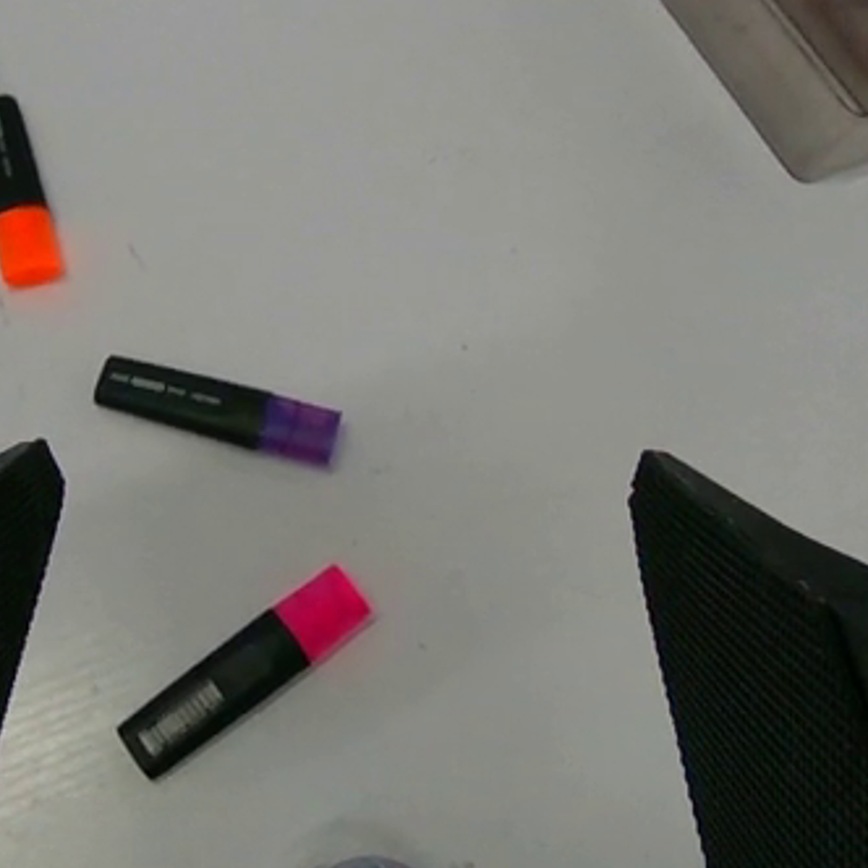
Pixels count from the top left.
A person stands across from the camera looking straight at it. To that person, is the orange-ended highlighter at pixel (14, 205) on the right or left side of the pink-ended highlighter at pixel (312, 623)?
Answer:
right
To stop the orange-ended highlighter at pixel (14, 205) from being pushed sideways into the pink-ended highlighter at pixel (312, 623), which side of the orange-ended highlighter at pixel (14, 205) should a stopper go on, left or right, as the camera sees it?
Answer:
right
